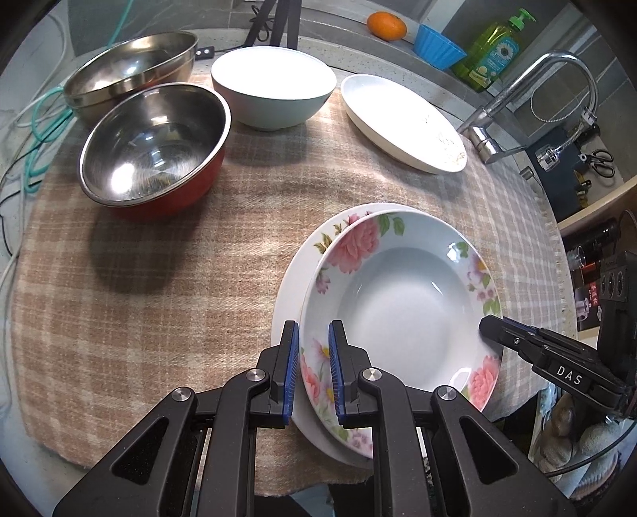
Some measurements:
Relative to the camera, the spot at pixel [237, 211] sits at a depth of 175mm.
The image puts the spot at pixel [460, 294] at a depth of 185mm.
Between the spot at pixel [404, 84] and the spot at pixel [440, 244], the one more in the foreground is the spot at pixel [440, 244].
